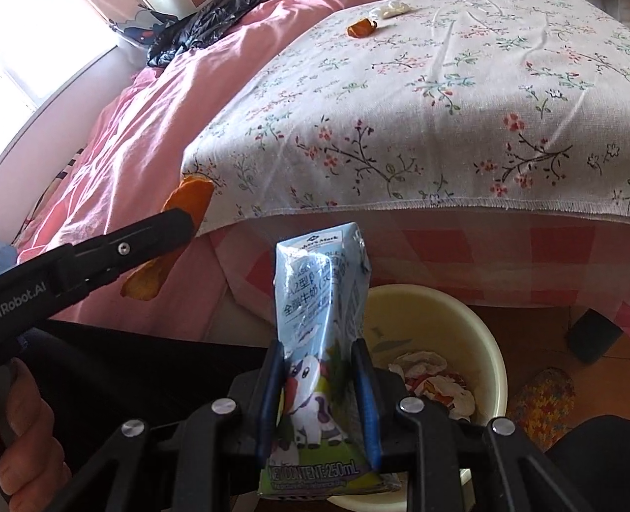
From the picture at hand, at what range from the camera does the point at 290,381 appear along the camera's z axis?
0.314 ft

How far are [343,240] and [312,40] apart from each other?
0.41 metres

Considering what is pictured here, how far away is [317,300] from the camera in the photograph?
0.368 feet

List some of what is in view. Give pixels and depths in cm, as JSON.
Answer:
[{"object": "blue milk carton", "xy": [318, 329], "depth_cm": 10.5}, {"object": "peel", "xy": [190, 194], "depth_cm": 14.1}, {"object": "knitted slipper", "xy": [539, 403], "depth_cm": 29.2}, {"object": "bin", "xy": [485, 334], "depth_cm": 21.7}]

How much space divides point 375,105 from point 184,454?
0.19 meters

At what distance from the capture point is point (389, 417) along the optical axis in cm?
7.1

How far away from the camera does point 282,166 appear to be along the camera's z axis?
222 mm

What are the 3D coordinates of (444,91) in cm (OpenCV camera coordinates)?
(7.3, -9.5, 14.4)

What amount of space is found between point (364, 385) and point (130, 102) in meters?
1.31

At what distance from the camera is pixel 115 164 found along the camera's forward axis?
30.6cm

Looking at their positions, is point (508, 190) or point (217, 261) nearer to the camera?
point (508, 190)

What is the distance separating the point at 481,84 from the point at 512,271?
17.4cm

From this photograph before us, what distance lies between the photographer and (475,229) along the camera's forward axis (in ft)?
0.70

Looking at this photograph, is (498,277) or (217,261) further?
(217,261)

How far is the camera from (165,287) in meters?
0.29

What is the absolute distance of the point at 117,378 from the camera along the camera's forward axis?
19.2 cm

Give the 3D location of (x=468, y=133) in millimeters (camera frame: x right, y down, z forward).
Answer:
(82, -67, 139)

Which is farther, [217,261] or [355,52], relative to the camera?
[217,261]
